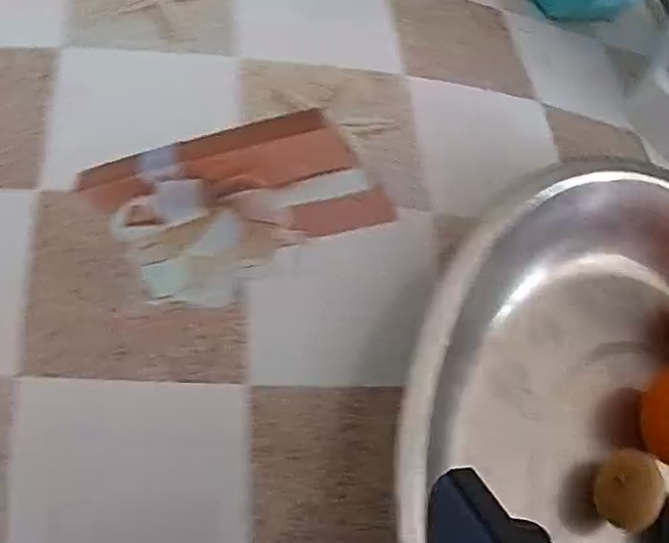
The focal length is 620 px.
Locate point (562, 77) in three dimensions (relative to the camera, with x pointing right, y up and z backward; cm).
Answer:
(11.3, 9.2, -27.5)

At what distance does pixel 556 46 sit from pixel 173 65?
190mm

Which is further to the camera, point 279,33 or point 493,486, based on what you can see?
point 279,33

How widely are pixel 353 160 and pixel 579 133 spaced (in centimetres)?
11.7

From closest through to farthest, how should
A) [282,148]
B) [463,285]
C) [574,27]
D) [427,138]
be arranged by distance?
[463,285] < [282,148] < [427,138] < [574,27]

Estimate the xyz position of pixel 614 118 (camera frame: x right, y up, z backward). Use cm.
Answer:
(13.9, 7.4, -27.6)

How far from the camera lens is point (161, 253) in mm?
182

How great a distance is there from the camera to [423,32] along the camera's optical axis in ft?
0.836

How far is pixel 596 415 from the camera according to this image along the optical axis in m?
0.206

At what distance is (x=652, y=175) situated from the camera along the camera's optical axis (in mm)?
214

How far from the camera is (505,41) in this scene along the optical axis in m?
0.271

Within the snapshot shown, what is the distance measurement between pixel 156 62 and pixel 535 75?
168mm

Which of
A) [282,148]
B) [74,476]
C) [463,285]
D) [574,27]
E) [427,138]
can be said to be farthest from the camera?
[574,27]

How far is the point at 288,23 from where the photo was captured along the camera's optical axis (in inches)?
9.22

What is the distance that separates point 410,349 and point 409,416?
45 millimetres

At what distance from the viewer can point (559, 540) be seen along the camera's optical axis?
0.183 metres

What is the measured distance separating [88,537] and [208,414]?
0.158ft

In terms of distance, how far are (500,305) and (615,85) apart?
166 millimetres

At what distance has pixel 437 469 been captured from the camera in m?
0.171

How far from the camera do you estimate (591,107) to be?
0.895 feet

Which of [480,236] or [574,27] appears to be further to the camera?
[574,27]

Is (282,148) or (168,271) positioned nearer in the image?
(168,271)

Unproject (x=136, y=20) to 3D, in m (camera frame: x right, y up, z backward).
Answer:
(-0.072, 0.098, -0.215)
